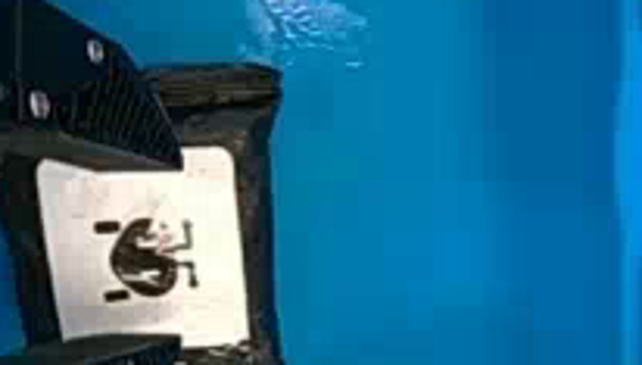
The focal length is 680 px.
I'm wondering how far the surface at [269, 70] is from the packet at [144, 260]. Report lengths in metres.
Approx. 0.073 m.
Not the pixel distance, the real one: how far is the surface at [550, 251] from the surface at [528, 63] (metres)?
Approx. 0.069 m.
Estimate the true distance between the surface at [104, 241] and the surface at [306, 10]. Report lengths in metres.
Approx. 0.100 m.
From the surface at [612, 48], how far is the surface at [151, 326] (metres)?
Approx. 0.168 m.
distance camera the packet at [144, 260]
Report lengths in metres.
Approx. 0.219 m.
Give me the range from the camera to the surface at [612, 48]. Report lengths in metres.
Approx. 0.197 m.
